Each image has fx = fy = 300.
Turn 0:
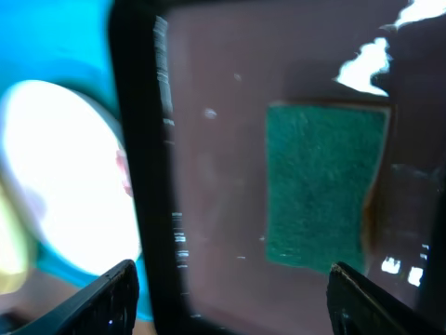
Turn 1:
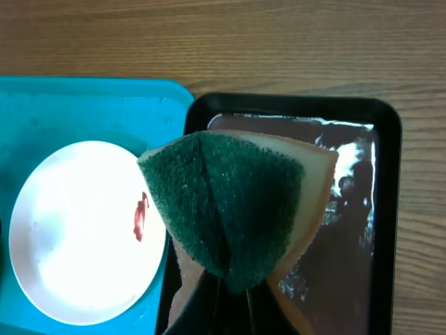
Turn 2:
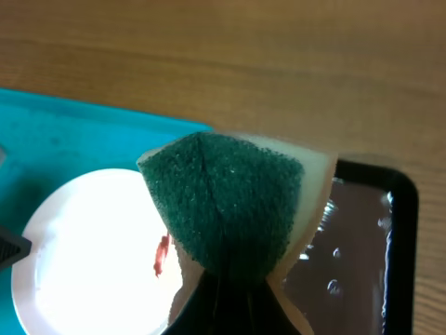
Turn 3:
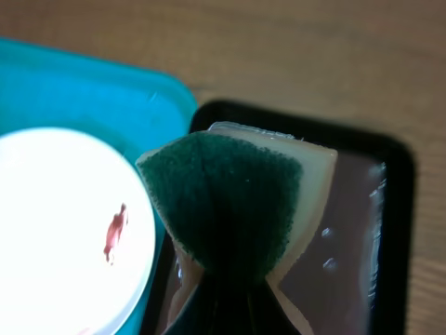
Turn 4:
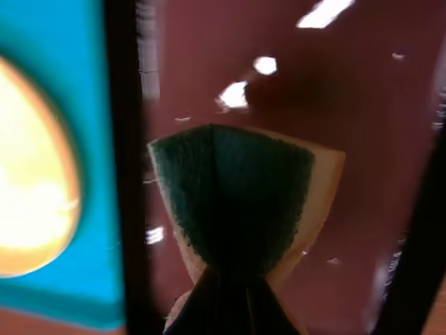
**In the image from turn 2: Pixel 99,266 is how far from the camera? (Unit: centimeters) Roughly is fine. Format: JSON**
{"answer_cm": 32}

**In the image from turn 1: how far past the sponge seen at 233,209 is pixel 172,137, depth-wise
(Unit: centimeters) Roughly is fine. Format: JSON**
{"answer_cm": 25}

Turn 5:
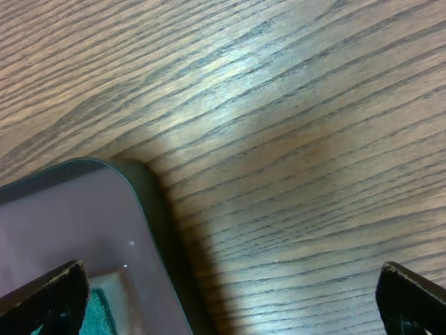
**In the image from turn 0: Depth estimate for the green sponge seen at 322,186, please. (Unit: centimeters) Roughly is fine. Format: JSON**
{"answer_cm": 15}

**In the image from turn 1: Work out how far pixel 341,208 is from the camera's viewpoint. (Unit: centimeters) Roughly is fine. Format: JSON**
{"answer_cm": 27}

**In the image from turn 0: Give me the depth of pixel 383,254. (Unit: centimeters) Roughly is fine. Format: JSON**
{"answer_cm": 17}

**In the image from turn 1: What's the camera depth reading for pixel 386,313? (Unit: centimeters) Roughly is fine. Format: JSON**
{"answer_cm": 23}

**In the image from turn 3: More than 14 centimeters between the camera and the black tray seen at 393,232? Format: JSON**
{"answer": true}

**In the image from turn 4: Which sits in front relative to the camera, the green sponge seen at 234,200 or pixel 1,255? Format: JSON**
{"answer": "green sponge seen at 234,200"}

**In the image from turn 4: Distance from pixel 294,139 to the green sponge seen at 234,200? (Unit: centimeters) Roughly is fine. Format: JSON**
{"answer_cm": 10}

